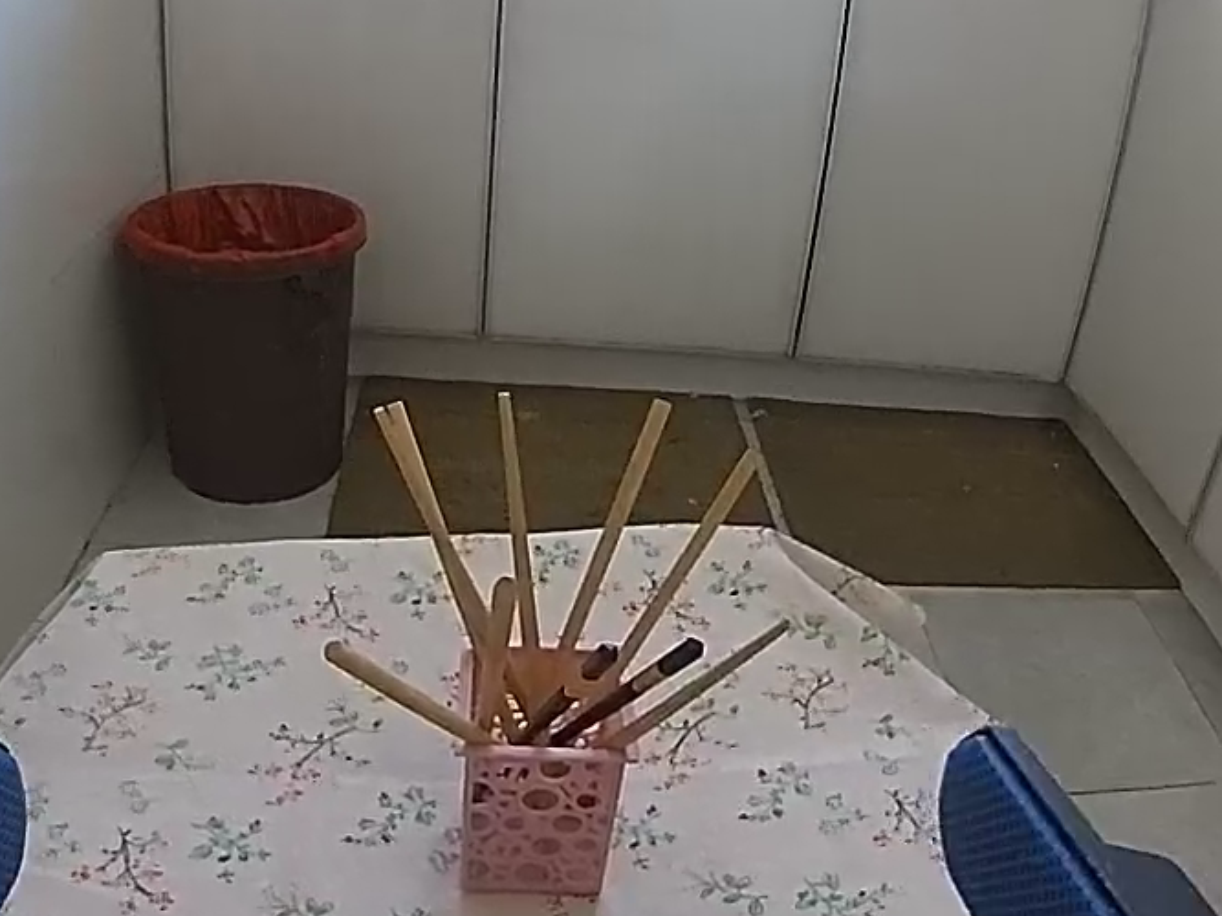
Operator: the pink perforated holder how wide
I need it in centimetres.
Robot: 6.9 centimetres
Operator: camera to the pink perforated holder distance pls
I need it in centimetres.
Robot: 47.9 centimetres
